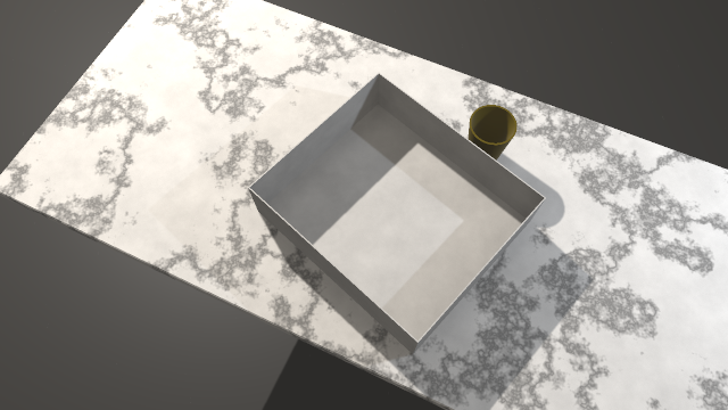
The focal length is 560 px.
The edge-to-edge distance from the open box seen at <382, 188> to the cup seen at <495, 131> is 0.8 centimetres.
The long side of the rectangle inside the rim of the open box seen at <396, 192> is 32.8 centimetres.
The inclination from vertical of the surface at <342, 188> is 90°.
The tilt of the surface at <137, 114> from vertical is 90°.
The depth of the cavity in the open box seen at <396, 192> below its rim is 8.6 centimetres.
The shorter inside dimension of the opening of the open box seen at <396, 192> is 28.3 centimetres.
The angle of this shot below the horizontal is 65°.
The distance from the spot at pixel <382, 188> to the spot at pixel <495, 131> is 20.8 centimetres.
